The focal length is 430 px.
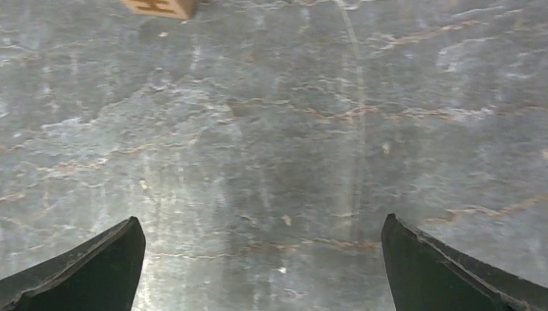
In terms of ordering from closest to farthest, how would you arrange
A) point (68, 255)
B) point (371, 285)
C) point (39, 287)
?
point (39, 287)
point (68, 255)
point (371, 285)

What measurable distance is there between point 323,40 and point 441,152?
77 millimetres

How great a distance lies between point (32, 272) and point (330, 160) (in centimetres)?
13.8

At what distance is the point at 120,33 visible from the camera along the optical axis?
0.212 m

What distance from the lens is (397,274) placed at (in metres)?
0.132

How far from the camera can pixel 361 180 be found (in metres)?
0.201

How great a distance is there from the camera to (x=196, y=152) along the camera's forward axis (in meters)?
0.207

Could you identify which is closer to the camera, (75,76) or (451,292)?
(451,292)

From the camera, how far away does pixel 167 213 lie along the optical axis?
0.677ft

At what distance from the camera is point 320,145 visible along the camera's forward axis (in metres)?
0.203

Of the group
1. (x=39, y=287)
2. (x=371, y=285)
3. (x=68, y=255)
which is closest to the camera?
(x=39, y=287)

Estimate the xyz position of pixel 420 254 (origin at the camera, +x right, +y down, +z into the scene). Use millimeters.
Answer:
(39, 27, 113)

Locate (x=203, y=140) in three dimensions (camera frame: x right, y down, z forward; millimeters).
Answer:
(-34, -7, 207)

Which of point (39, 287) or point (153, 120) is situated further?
point (153, 120)

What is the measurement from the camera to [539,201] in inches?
7.67

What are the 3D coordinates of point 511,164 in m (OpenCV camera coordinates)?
(0.109, 0.004, 0.196)

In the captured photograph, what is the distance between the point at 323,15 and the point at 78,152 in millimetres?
138

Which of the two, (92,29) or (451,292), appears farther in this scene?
(92,29)

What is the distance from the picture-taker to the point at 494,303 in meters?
0.077

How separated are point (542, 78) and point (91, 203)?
22.3 cm

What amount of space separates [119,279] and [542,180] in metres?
0.186

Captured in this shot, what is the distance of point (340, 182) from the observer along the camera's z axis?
7.93 inches
